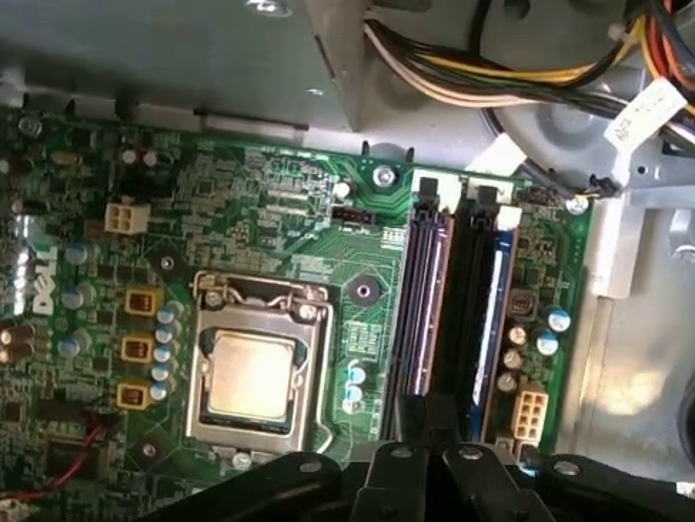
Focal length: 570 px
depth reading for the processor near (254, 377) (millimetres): 214
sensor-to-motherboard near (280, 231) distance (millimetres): 213
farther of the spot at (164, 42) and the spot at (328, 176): spot at (328, 176)
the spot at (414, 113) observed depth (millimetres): 215
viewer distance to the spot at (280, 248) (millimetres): 214
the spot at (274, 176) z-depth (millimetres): 212
